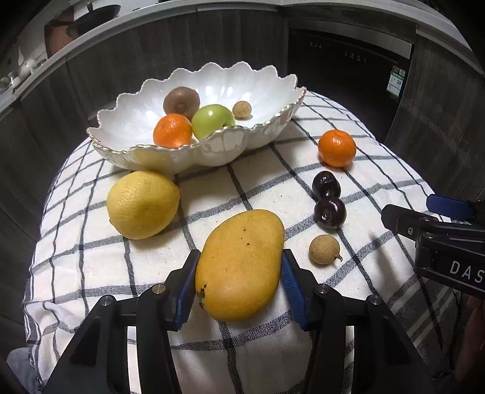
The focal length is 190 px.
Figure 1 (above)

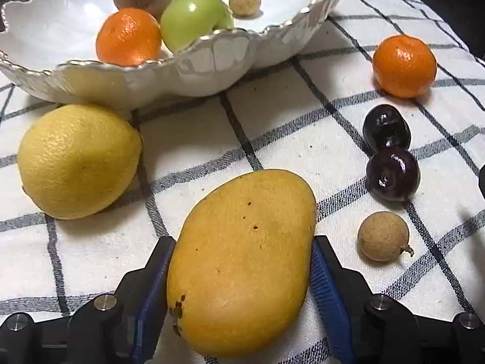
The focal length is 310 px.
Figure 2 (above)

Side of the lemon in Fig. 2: left.
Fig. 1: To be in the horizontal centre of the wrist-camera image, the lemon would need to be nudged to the right.
